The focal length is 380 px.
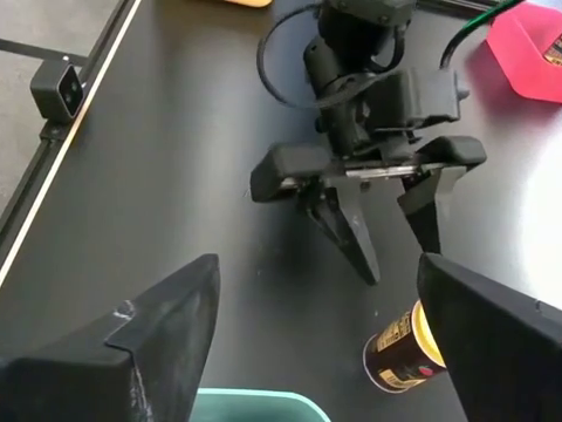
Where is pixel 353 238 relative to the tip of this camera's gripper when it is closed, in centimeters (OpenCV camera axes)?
(3.7, 0.2, 16.1)

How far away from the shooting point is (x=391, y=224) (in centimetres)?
41.6

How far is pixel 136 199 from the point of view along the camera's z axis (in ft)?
1.24

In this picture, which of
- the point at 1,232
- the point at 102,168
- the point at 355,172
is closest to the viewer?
the point at 355,172

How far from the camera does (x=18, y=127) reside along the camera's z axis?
4.580 ft

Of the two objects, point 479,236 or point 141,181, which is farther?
point 479,236

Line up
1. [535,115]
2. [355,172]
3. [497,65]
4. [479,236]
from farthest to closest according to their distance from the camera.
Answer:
[497,65] → [535,115] → [479,236] → [355,172]

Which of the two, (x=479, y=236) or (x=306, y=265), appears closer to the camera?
(x=306, y=265)

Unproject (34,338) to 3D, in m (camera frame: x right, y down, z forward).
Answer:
(-0.189, 0.098, 0.297)

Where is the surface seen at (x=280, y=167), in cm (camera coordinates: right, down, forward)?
(0.0, -2.9, 25.0)

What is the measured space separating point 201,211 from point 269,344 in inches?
5.68

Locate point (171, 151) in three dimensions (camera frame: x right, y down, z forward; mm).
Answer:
(-118, -64, 417)

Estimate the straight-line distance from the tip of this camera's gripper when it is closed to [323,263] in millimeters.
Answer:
270

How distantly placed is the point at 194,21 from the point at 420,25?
1.316ft

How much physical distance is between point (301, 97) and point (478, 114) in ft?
0.89

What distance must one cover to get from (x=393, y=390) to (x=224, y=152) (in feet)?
0.95

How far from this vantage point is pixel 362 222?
0.27 metres

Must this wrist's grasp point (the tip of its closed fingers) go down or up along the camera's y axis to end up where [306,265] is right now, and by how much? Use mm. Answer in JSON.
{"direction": "down", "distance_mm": 35}

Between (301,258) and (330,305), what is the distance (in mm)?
53

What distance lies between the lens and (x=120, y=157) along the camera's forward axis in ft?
1.32

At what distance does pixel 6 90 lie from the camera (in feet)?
4.86

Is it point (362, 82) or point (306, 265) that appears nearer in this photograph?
point (362, 82)

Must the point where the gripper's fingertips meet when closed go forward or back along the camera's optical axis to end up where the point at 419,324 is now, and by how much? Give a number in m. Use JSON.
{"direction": "forward", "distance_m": 0.141}

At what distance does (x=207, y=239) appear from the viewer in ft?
1.21

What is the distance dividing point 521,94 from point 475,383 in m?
0.67

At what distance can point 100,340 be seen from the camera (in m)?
0.06

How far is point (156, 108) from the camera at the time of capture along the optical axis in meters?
0.45
